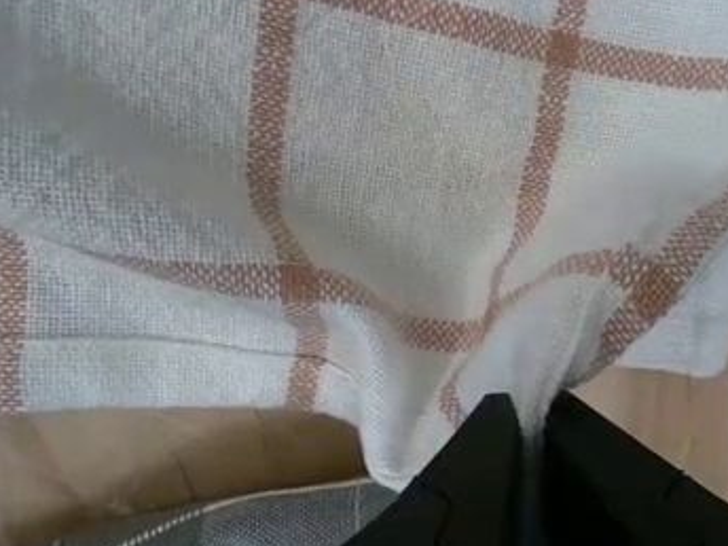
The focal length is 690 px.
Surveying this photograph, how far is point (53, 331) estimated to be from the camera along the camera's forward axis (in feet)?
0.457

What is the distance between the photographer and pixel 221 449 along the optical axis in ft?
0.519

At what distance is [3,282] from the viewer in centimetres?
13.4

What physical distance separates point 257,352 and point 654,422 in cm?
10.5

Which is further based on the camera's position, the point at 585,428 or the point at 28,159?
the point at 28,159

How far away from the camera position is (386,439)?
0.144 meters

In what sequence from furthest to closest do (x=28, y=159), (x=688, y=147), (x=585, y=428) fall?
(x=688, y=147)
(x=28, y=159)
(x=585, y=428)

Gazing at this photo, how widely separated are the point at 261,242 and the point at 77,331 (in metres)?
0.040

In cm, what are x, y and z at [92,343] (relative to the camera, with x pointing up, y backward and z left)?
(-1.4, -14.2, 5.2)

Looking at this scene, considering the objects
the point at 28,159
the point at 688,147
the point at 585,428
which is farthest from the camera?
the point at 688,147

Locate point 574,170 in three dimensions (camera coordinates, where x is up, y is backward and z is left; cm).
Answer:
(2.2, -14.1, -4.5)

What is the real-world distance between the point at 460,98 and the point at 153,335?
77 millimetres

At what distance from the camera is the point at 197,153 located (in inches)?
5.13

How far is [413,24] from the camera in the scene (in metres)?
0.131

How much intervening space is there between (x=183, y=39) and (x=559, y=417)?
91 mm

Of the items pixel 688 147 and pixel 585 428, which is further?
pixel 688 147

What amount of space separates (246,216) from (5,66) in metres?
0.043

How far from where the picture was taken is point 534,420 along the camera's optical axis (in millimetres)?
90

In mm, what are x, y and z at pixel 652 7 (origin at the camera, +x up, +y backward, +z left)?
(53, -131, -58)

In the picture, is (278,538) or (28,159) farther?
(278,538)

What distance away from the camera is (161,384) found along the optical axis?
0.147 meters

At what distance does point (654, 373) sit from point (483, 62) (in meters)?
0.091

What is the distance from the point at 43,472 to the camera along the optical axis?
0.154m
